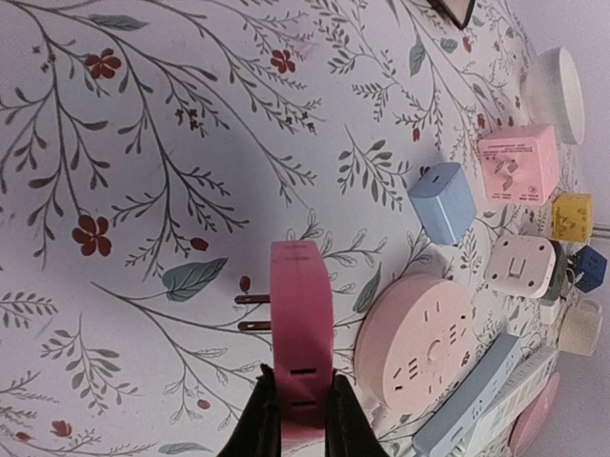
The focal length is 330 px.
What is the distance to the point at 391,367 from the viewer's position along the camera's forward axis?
0.178 m

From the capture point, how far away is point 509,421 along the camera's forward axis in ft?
1.110

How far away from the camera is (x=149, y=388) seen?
13.6 cm

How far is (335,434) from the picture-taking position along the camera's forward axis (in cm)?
6.3

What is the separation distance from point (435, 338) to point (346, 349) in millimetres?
62

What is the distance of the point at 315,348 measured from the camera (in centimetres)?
8.1

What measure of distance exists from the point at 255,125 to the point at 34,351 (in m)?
0.154

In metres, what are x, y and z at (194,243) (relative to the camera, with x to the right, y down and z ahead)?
(-0.049, 0.009, 0.144)

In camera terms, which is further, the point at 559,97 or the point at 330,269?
the point at 559,97

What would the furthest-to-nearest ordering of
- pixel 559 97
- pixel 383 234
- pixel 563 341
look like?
pixel 563 341, pixel 559 97, pixel 383 234

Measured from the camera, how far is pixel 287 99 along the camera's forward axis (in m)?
0.161

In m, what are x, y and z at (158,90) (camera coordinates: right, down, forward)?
(-0.064, -0.060, 0.128)

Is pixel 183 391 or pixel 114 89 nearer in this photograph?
pixel 114 89

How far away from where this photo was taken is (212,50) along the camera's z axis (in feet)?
0.452

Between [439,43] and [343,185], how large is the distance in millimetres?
160

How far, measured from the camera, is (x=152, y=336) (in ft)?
0.446

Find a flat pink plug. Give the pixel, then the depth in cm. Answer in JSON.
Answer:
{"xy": [300, 314], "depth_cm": 8.2}

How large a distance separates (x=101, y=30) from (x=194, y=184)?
0.286ft

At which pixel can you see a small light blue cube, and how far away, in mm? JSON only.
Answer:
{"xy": [443, 202], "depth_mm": 192}
